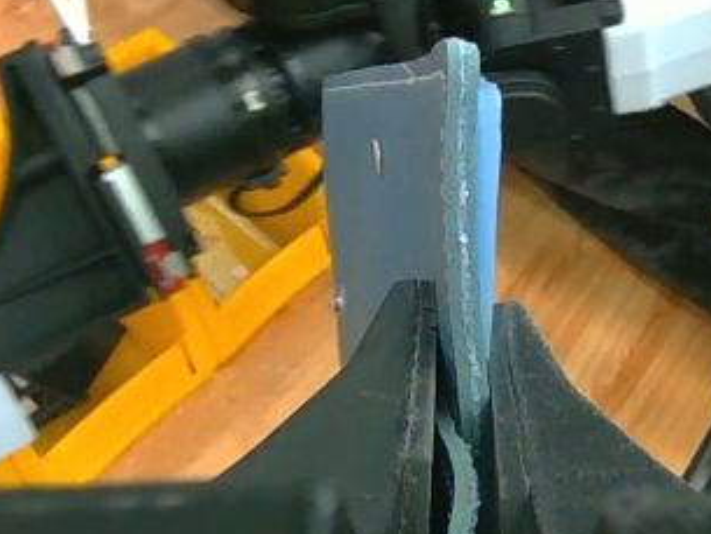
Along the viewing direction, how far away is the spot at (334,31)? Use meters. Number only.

0.367

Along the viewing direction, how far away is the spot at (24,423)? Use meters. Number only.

0.395

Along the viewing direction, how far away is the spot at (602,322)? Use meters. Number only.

0.704

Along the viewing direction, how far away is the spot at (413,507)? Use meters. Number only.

0.076

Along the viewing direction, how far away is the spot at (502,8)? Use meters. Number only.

0.366

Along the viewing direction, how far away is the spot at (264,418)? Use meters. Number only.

0.595

